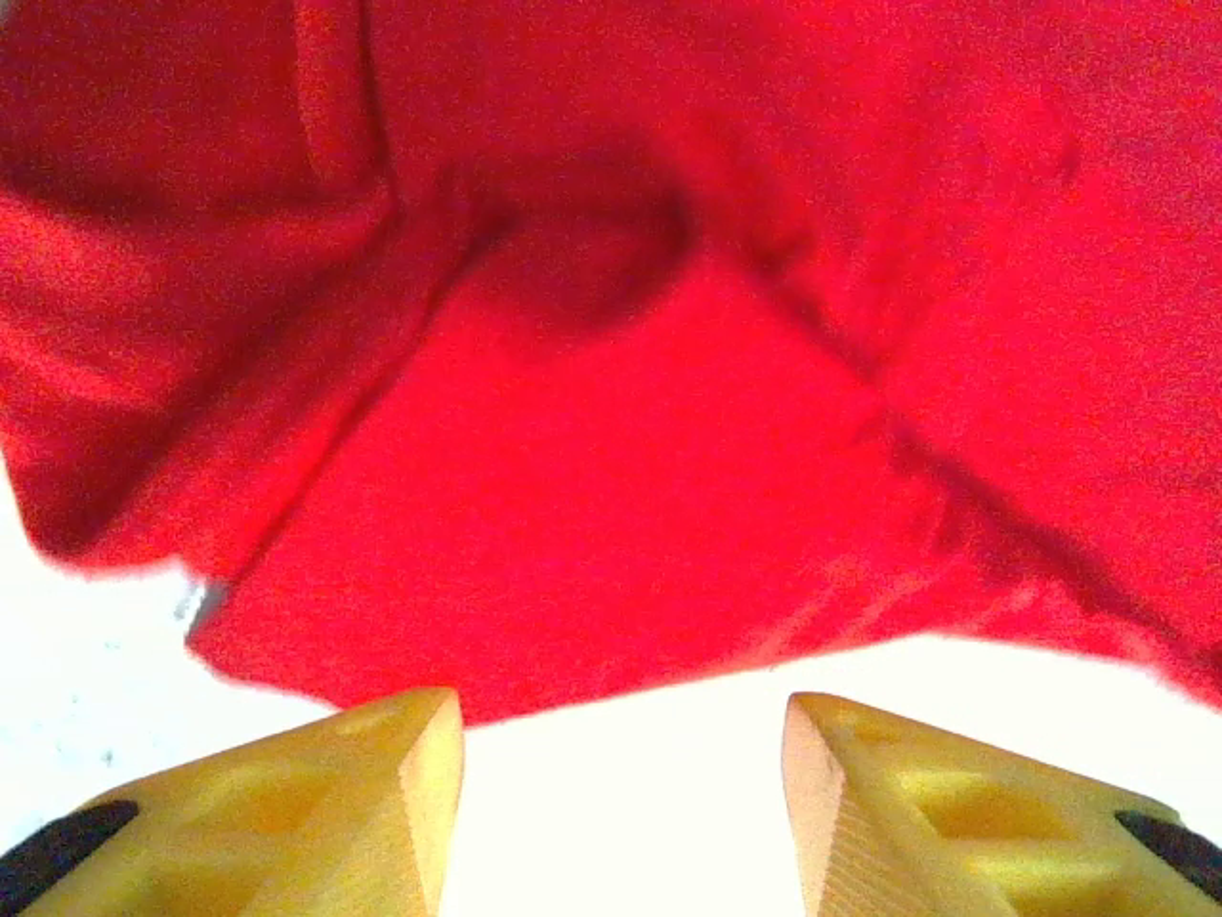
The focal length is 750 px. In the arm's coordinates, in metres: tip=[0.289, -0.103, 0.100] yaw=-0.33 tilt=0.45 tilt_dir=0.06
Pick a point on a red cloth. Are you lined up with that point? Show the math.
Red cloth: pixel (611, 421)
Spot straight below the gripper: (480, 521)
Offset right in the picture ≈ 0.029 m
Offset up in the picture ≈ 0.020 m
Picture right, in the arm's axes = (cos(yaw), sin(yaw)) = (cos(-0.33), sin(-0.33)) = (0.946, -0.324)
Picture up, in the arm's axes = (-sin(yaw), cos(yaw)) = (0.324, 0.946)
Move = offset right × picture right + offset up × picture up = 0.029 × (0.946, -0.324) + 0.020 × (0.324, 0.946) = (0.034, 0.010) m
Goal = tip + move = (0.289, -0.103) + (0.034, 0.010) = (0.323, -0.093) m
Distance to move = √(0.034² + 0.010²) = 0.035 m
Lined up (within 0.02 m)? 0.035 ≥ 0.02, so no
